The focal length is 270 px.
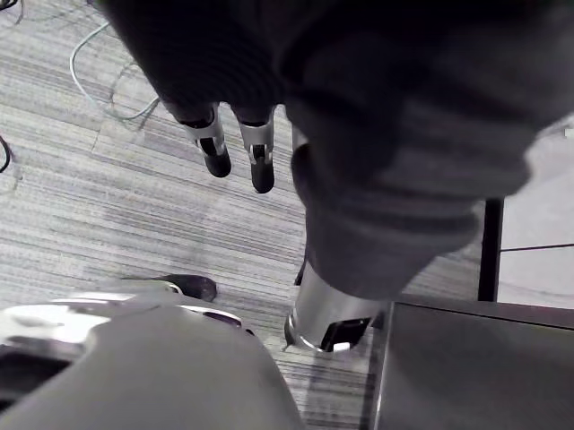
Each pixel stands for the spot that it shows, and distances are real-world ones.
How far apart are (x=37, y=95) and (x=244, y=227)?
461mm

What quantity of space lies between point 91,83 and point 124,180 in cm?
20.1

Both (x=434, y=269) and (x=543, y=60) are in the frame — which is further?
(x=434, y=269)

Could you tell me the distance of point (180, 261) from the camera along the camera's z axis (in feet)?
1.822

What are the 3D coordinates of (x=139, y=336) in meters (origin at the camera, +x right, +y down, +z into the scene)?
(-0.084, 0.061, 0.149)

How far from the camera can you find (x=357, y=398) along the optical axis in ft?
2.083

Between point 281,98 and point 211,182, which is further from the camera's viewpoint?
point 211,182

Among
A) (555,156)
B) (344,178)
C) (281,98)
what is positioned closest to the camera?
(344,178)

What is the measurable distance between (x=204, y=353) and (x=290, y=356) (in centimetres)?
49.3

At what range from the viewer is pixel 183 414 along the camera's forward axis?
121 millimetres

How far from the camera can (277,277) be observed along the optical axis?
604mm

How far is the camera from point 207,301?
55.7 centimetres

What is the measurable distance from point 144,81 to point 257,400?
0.641 m

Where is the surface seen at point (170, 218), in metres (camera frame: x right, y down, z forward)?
(-0.252, -0.014, 0.558)

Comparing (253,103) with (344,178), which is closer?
(344,178)

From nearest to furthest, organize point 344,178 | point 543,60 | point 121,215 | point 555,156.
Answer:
point 543,60 < point 344,178 < point 121,215 < point 555,156

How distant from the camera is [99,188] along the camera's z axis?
52.9 cm

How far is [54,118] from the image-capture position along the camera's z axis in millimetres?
518

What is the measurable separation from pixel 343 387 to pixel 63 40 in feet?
3.069

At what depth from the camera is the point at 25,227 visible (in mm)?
490

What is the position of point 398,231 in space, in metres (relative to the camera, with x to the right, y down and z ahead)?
(0.026, 0.002, 0.067)

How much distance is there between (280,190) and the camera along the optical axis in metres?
0.623

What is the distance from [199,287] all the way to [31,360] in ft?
1.206
